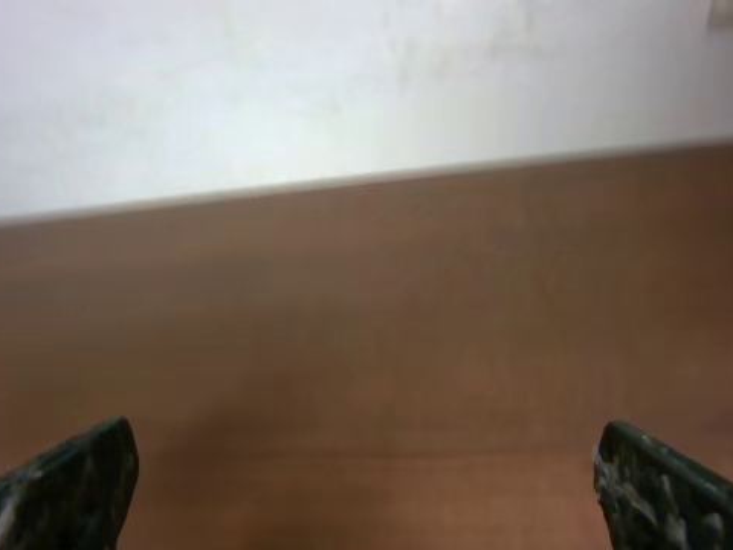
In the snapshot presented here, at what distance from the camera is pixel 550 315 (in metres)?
0.386

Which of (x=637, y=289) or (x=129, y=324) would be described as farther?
(x=129, y=324)

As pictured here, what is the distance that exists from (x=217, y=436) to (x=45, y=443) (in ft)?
0.426

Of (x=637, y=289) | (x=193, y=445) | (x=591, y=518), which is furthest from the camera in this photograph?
(x=637, y=289)

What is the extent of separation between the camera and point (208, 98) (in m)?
0.586

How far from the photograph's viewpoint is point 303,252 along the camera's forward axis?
513mm

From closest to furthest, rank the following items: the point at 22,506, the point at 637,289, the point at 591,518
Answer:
the point at 22,506, the point at 591,518, the point at 637,289

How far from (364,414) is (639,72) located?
492 millimetres

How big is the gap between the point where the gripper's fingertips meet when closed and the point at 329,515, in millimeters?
212

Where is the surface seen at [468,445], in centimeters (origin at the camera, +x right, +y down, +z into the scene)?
(6.2, 10.4, 30.4)

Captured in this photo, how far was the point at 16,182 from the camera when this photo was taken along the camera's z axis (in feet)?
2.171

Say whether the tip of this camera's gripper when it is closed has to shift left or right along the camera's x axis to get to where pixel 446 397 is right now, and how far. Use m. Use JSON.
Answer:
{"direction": "right", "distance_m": 0.054}

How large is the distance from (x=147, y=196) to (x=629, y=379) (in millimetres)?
605

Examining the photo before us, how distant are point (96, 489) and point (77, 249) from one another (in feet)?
1.941

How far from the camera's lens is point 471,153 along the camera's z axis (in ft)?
2.008

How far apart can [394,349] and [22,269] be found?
46.4cm

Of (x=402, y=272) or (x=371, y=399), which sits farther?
(x=402, y=272)

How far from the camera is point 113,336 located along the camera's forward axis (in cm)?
44.2

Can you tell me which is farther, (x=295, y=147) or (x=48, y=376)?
(x=295, y=147)

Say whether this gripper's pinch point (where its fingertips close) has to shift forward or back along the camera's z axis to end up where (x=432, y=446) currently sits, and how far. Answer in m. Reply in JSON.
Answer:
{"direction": "forward", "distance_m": 0.211}

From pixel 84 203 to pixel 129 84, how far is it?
192 mm

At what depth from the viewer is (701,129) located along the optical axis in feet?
1.910

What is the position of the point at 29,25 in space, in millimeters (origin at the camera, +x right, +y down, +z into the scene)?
(-375, -279, 547)

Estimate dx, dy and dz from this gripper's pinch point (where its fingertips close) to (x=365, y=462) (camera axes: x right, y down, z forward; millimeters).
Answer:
(0, 80, 210)

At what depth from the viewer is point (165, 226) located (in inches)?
23.77

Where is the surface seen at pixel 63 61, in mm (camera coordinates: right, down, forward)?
(-351, -247, 569)

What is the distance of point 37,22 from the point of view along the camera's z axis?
1.787ft
